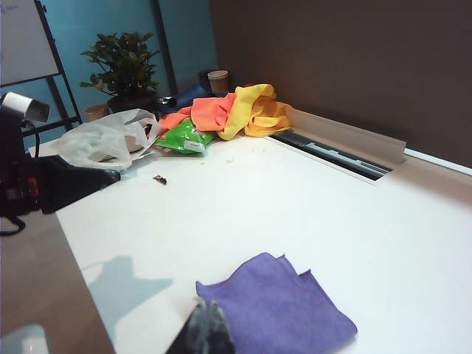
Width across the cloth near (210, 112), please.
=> 11.2 centimeters.
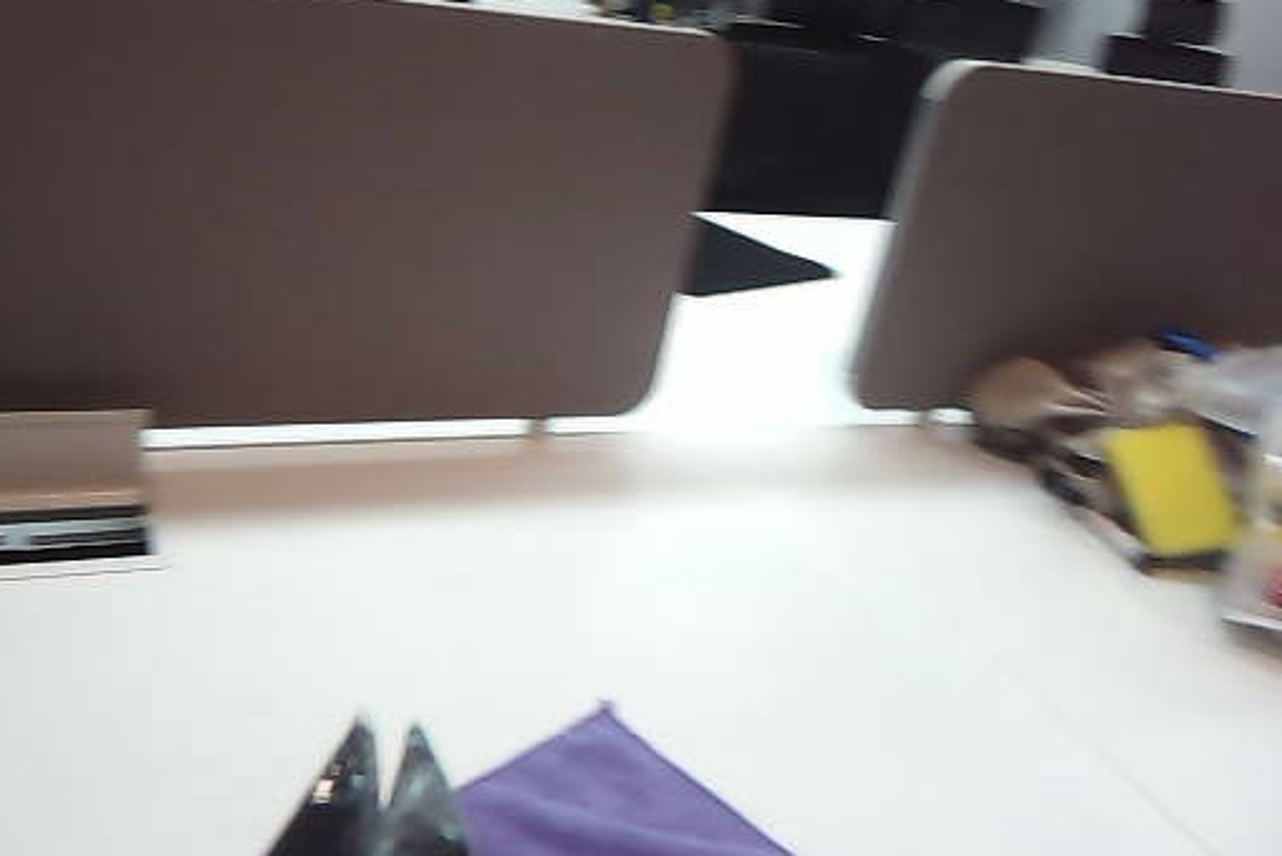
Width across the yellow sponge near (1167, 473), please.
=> 7.7 centimeters.
